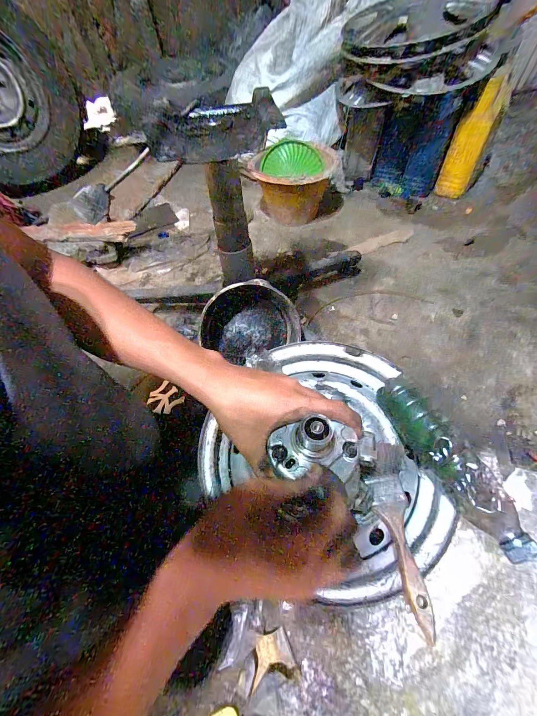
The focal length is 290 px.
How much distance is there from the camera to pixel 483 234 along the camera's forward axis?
0.867 meters

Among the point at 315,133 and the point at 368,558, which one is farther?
the point at 315,133

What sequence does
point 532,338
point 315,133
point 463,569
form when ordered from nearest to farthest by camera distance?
point 463,569
point 532,338
point 315,133

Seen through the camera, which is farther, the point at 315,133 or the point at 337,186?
the point at 337,186

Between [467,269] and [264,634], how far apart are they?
36.81 inches

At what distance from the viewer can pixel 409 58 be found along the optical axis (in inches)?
28.21

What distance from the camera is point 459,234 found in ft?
2.864

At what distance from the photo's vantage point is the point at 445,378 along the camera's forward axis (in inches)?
24.45

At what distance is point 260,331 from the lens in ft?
1.995

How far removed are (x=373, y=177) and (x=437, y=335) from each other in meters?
0.737

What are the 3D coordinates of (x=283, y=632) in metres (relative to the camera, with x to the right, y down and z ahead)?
(0.022, 0.404, 0.424)

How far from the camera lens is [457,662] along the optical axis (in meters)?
0.333

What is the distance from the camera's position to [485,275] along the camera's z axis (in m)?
0.780

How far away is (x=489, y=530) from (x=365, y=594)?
15.8 centimetres

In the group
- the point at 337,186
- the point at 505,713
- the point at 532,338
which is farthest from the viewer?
the point at 337,186

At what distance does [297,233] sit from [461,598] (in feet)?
3.012

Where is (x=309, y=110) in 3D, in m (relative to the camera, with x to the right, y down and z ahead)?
(0.134, -0.813, 0.946)

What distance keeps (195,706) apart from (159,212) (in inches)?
47.84

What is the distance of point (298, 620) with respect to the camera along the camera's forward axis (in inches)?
16.84

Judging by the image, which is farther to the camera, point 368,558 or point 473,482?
point 368,558

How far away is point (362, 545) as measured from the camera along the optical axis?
37.0 centimetres

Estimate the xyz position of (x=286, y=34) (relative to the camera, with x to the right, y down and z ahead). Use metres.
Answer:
(0.055, -1.017, 0.907)

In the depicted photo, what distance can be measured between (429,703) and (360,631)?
87 mm
